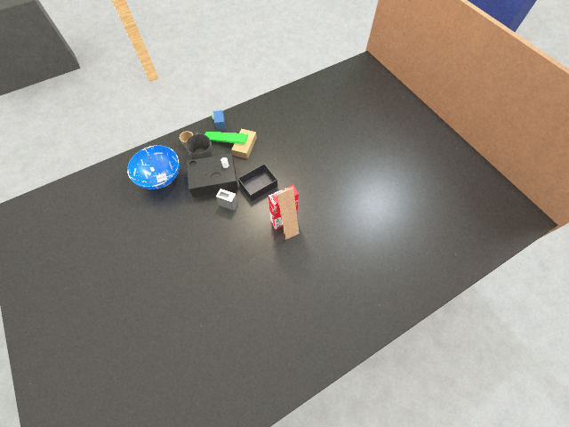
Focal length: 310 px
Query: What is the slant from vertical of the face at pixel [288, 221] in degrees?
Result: 14
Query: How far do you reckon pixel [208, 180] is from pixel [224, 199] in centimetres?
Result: 10.8
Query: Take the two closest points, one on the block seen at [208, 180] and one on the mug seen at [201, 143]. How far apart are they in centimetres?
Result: 1.1
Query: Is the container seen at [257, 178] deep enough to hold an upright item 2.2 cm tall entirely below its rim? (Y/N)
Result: Y
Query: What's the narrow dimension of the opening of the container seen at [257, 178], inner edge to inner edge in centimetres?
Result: 8.6
